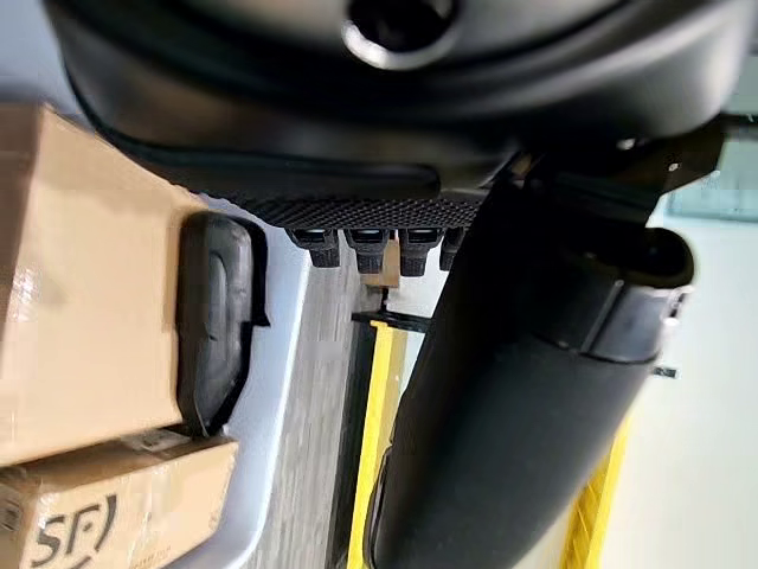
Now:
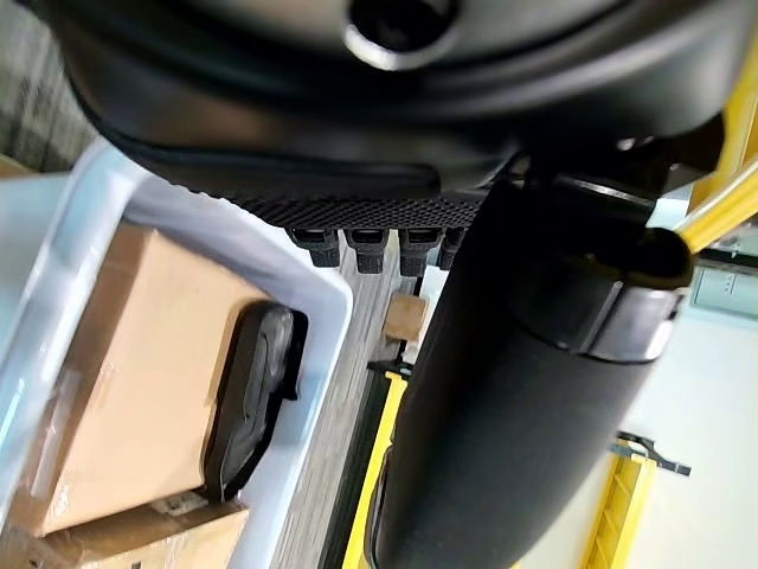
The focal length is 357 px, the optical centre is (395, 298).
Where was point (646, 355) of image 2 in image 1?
on the gripper
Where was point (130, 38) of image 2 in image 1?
on the gripper
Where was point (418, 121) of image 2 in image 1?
on the gripper
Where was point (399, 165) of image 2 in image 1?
on the gripper
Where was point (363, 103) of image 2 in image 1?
on the gripper
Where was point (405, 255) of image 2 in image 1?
on the gripper
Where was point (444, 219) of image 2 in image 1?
on the gripper
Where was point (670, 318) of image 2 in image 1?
on the gripper
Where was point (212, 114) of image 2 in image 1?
on the gripper
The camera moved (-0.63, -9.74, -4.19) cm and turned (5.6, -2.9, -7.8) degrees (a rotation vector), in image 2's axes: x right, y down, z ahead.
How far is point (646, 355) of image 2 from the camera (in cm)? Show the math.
Same point in image 1: it moves with the camera, so can't triangulate
Estimated depth ≈ 5.5 cm
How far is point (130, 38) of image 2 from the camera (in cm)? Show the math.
Same point in image 1: it moves with the camera, so can't triangulate
Estimated depth ≈ 4.1 cm
